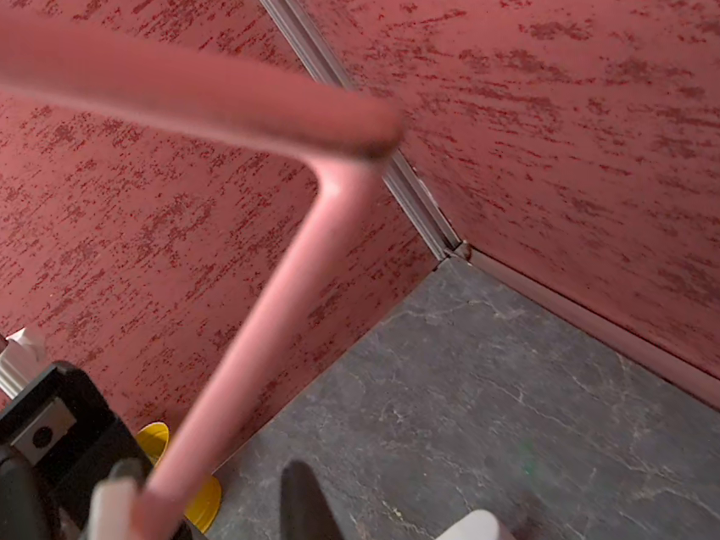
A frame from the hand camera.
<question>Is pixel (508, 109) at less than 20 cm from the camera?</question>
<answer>no</answer>
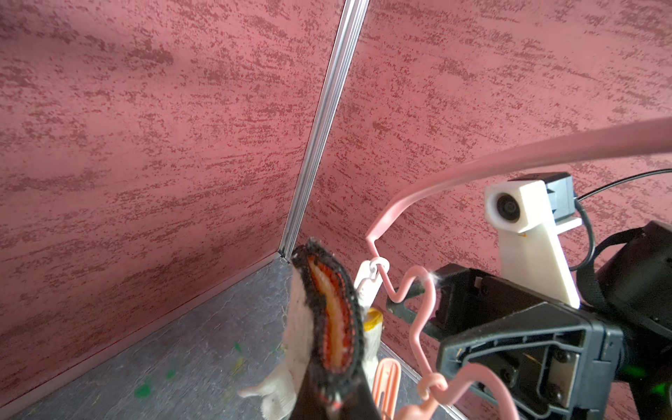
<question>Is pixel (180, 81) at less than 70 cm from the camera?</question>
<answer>yes</answer>
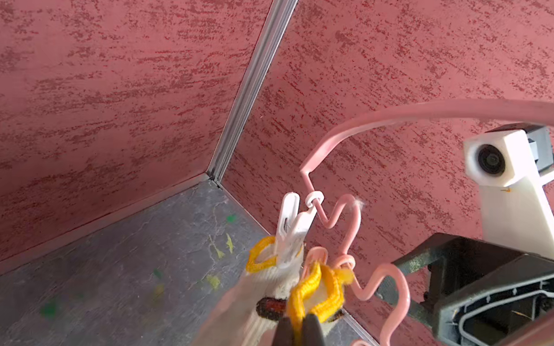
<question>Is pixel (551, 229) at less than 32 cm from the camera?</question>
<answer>yes</answer>
